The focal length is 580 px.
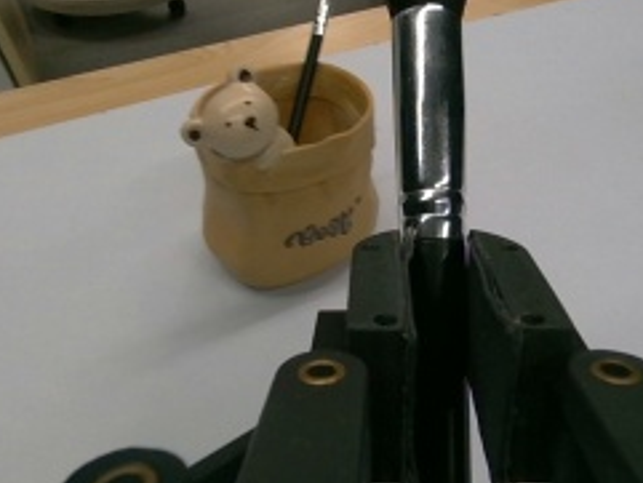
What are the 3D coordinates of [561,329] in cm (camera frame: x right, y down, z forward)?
(3.0, 1.1, 6.9)

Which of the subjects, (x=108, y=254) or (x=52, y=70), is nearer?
(x=108, y=254)

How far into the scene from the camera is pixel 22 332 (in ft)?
0.889

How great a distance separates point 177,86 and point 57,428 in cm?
28.1

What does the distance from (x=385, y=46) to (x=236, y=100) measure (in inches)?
10.24

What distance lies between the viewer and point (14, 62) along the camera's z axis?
1330 mm

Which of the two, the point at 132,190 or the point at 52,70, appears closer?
the point at 132,190

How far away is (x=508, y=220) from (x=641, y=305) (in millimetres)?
78

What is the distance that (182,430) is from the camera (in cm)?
23.1

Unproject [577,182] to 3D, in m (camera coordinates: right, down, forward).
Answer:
(0.147, -0.034, 0.319)

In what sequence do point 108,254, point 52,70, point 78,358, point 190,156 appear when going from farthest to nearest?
point 52,70
point 190,156
point 108,254
point 78,358

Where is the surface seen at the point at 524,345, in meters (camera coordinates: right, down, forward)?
(0.025, 0.013, 0.069)

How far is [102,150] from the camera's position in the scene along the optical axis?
363 mm

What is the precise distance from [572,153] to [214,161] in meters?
0.220

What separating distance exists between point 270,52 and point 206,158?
0.879 ft

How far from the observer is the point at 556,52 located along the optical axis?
0.424m

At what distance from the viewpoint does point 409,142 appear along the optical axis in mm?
92

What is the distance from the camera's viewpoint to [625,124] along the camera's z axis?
1.167ft

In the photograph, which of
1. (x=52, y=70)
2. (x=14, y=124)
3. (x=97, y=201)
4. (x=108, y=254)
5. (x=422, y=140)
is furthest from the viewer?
(x=52, y=70)

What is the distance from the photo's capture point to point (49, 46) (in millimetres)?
1751

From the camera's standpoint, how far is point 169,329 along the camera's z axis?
0.267m

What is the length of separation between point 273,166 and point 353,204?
4.8 cm

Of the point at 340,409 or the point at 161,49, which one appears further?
the point at 161,49
